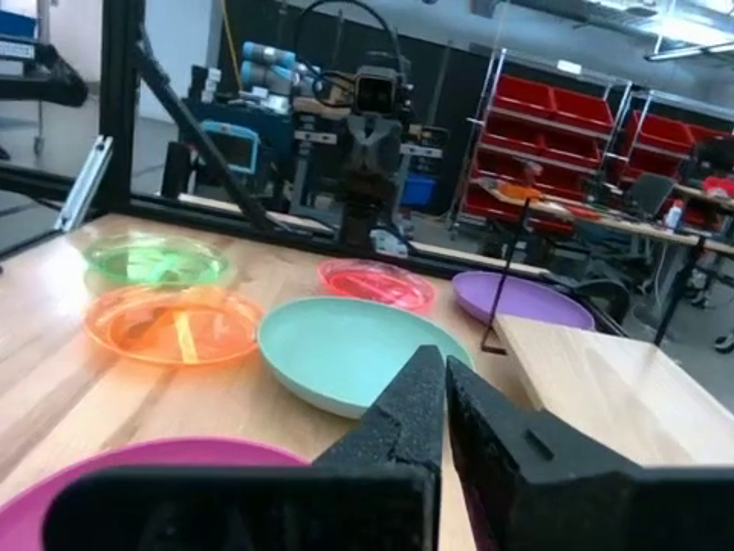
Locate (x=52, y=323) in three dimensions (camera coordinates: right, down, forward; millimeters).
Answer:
(-268, 41, 430)

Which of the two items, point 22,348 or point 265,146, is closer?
point 22,348

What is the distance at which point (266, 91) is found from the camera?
2.75 metres

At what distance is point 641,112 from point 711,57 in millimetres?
885

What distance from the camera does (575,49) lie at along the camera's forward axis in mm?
4512

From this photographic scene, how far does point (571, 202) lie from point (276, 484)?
11.980 feet

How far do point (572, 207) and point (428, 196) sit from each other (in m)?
1.68

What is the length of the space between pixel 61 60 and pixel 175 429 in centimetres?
83.5

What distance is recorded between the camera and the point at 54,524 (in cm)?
3.8

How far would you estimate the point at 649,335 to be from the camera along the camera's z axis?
3.13m

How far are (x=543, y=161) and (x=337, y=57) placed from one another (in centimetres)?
197.4

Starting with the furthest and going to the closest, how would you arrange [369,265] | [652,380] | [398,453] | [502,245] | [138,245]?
[502,245] → [369,265] → [138,245] → [652,380] → [398,453]

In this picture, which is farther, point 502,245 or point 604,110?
point 604,110

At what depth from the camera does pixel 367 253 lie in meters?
0.76

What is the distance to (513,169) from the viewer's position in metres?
4.39

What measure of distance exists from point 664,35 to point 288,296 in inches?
206.36

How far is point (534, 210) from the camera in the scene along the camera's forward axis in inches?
120.73

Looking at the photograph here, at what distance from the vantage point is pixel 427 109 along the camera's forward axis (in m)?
4.44

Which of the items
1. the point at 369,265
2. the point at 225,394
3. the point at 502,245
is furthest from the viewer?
the point at 502,245

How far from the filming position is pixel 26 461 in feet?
0.95

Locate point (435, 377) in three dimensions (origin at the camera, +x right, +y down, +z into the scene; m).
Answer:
(0.012, 0.018, 0.087)

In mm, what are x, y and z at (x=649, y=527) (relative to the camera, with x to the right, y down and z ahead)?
(21, 19, 35)

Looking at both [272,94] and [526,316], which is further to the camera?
[272,94]
